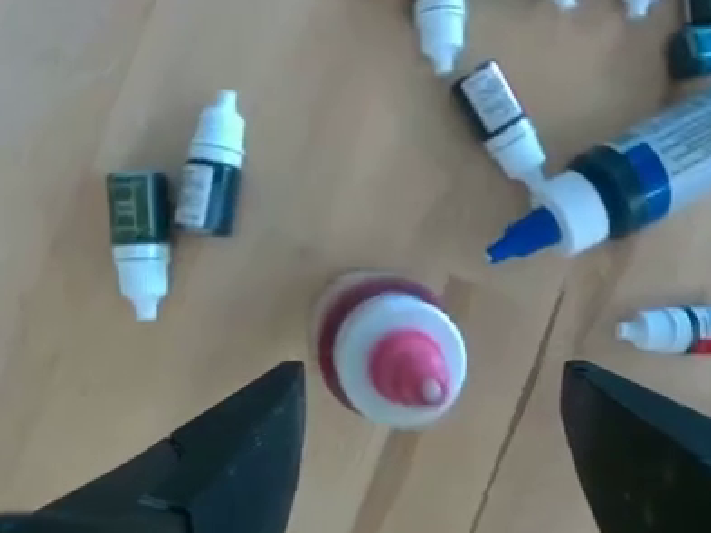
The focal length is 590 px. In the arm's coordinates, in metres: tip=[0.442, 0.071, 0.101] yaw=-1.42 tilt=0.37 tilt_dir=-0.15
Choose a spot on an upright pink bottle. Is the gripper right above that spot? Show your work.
Upright pink bottle: at (393, 347)
Going straight down, the gripper lands at: (447, 390)
Offset right in the picture ≈ -0.010 m
Offset up in the picture ≈ 0.009 m
Picture right, in the arm's axes = (cos(yaw), sin(yaw)) = (cos(-1.42), sin(-1.42)) = (0.150, -0.989)
Picture up, in the arm's axes = (-sin(yaw), cos(yaw)) = (0.989, 0.150)
Move = offset right × picture right + offset up × picture up = -0.010 × (0.150, -0.989) + 0.009 × (0.989, 0.150) = (0.007, 0.011) m
New position = tip + move = (0.442, 0.071) + (0.007, 0.011) = (0.449, 0.082) m
Length of the move = √(0.007² + 0.011²) = 0.013 m
Lined up (within 0.02 m)? 0.013 < 0.02, so yes
